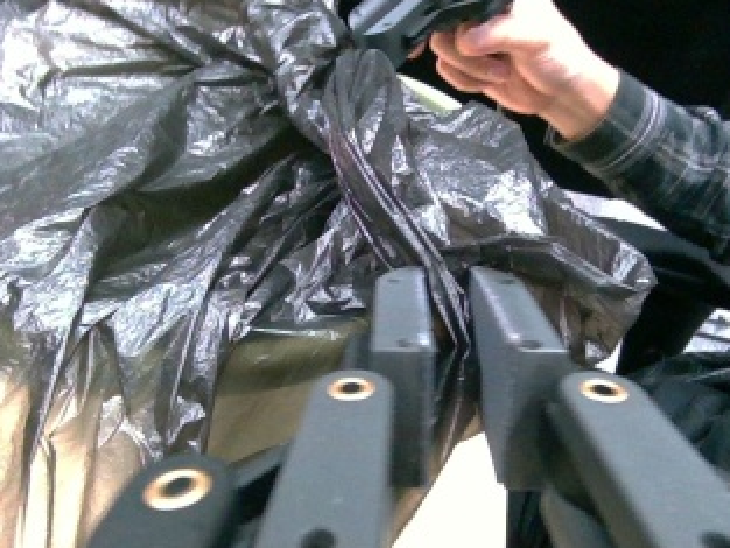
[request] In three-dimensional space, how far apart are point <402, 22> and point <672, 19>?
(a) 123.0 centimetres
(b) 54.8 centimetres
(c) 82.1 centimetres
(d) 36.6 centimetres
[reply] (a)
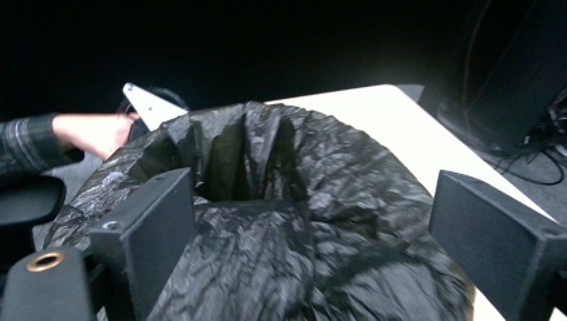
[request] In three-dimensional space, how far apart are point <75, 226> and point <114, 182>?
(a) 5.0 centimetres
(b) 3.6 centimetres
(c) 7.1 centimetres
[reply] (b)
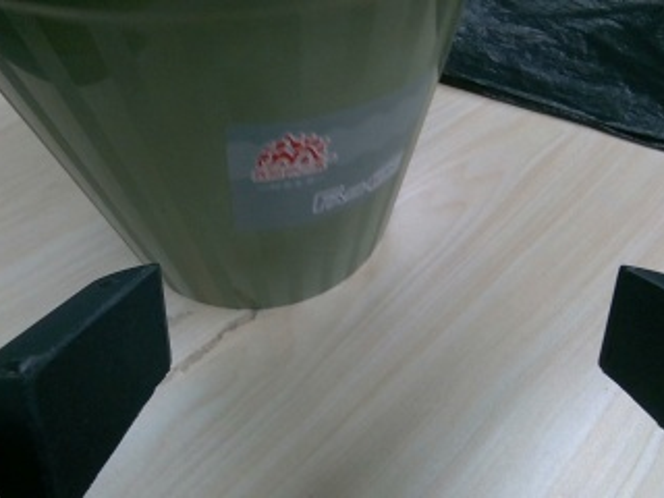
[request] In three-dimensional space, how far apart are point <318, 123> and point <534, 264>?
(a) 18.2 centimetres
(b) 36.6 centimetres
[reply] (a)
